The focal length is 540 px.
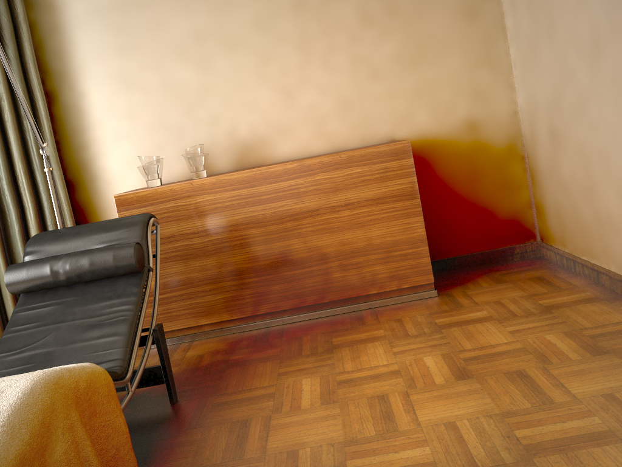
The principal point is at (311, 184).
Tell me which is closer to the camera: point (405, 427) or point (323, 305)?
point (405, 427)

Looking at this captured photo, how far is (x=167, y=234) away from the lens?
2994mm

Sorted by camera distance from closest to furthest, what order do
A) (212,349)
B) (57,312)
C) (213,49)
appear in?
(57,312)
(212,349)
(213,49)

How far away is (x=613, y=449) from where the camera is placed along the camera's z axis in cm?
148

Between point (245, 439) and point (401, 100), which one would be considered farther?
point (401, 100)

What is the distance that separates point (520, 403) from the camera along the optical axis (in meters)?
1.79

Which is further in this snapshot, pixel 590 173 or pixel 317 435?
pixel 590 173

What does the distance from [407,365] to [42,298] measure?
1.57 meters

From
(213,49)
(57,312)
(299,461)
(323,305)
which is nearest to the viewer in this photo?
(299,461)

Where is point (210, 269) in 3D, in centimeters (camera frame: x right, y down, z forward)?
(-56, 47, 301)

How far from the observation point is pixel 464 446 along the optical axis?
1615mm

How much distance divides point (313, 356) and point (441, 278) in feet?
3.94

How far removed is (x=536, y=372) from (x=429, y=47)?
2.08 metres

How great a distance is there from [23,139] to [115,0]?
1016 millimetres

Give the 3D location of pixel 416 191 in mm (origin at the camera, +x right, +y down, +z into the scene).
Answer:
(585, 37, 2980)

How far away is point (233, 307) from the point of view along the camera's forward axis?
9.93 ft

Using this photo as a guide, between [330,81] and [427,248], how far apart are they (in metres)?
1.19

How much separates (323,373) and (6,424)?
1.34m

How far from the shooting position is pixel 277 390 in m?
2.22

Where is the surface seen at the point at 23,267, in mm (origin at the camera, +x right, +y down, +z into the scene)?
(-1207, 347, 2251)

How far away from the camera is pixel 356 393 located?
2.07 meters

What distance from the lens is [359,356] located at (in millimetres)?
2416

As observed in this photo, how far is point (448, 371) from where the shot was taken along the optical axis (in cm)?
211
